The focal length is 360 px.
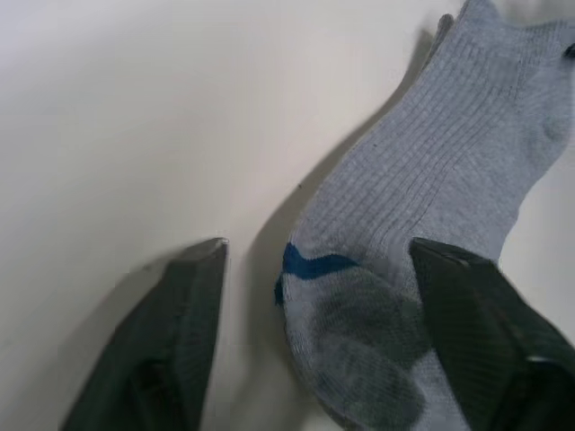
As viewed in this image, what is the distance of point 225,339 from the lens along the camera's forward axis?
0.10 meters

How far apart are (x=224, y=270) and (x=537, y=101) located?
0.16 metres

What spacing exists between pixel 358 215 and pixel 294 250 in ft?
0.08

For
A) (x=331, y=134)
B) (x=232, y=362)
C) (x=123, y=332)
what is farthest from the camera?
(x=331, y=134)

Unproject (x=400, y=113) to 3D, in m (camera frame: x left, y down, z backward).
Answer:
(-0.041, -0.037, -0.128)

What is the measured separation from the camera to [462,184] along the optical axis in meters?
0.13

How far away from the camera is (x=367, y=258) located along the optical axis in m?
0.11

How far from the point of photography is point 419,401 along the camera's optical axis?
9.3 cm

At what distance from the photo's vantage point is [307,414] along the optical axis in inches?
4.01

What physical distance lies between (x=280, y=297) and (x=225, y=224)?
0.03m

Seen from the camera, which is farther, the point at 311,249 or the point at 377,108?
the point at 377,108

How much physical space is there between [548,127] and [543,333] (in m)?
0.14

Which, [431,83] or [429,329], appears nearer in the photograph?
[429,329]

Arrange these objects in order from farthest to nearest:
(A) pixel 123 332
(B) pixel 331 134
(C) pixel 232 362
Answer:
(B) pixel 331 134 > (C) pixel 232 362 > (A) pixel 123 332

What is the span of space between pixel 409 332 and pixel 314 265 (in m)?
0.03

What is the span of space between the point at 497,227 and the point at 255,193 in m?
0.10

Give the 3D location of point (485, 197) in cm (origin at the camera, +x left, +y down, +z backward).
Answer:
(-7.8, -0.7, -13.8)

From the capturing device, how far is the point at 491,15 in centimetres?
14.5

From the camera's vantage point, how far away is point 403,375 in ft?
0.31

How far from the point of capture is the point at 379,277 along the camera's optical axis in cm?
10.5

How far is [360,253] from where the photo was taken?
0.349 ft

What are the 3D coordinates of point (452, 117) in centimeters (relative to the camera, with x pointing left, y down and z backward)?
(-6.4, -3.8, -13.6)

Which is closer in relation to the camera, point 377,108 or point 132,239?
point 132,239
